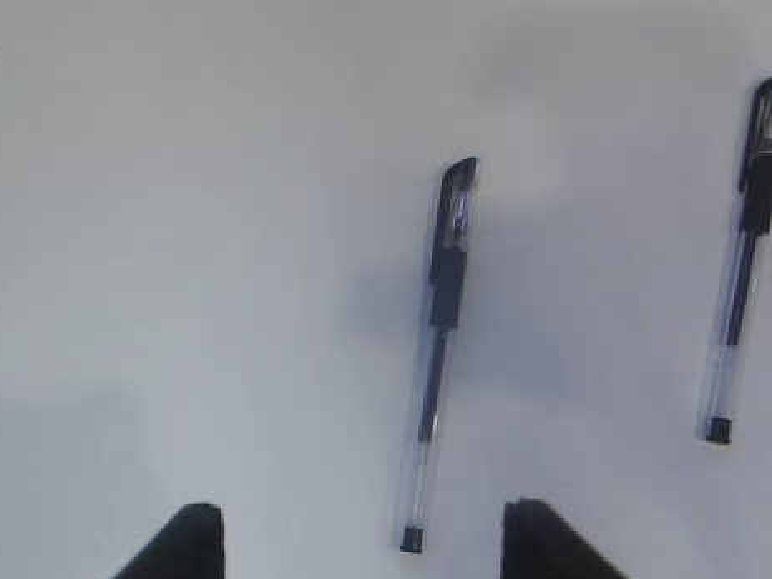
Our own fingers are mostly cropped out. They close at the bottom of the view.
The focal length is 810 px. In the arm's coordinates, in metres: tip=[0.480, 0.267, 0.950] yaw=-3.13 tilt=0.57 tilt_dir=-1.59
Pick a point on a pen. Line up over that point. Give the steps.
Pen: pixel (449, 259)
Where the gripper would land: (346, 531)
Offset right in the picture ≈ 0.038 m
Offset up in the picture ≈ 0.102 m
Picture right, in the arm's axes = (cos(yaw), sin(yaw)) = (cos(-3.13), sin(-3.13)) = (-1.000, -0.012)
Picture up, in the arm's axes = (-sin(yaw), cos(yaw)) = (0.012, -1.000)
Move = offset right × picture right + offset up × picture up = 0.038 × (-1.000, -0.012) + 0.102 × (0.012, -1.000) = (-0.037, -0.102) m
New position = tip + move = (0.480, 0.267) + (-0.037, -0.102) = (0.443, 0.165) m
Distance to move = √((-0.037)² + (-0.102)²) = 0.109 m
Lined up before the move (within 0.02 m)? 0.109 ≥ 0.02, so no
